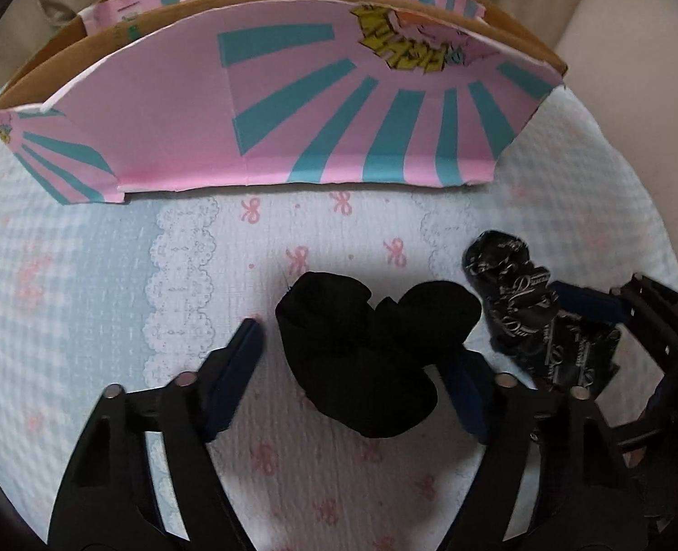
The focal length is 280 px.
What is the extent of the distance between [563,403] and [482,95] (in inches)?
4.75

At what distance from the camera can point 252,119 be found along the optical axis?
0.092 meters

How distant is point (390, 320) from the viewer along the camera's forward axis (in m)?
0.088

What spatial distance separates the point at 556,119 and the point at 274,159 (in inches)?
12.73

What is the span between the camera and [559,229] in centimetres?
14.5

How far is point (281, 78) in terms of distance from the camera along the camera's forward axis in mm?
77

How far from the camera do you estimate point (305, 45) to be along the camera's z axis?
6.6 centimetres

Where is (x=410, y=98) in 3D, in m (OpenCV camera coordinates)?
(0.027, -0.068, 0.090)

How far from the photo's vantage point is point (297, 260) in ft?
0.392

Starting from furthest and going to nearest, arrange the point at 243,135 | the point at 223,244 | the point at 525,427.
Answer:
the point at 223,244 > the point at 243,135 > the point at 525,427

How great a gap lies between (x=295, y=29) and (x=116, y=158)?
0.315 ft

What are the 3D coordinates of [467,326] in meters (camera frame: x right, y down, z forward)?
(0.041, 0.017, 0.083)

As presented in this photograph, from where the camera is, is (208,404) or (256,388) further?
(256,388)

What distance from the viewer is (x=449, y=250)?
0.129 meters

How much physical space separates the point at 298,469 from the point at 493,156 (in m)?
0.171

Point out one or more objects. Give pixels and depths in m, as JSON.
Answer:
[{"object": "black sock", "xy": [365, 355], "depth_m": 0.082}]

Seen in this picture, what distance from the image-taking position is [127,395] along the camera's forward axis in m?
0.068

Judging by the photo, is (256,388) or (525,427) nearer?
(525,427)
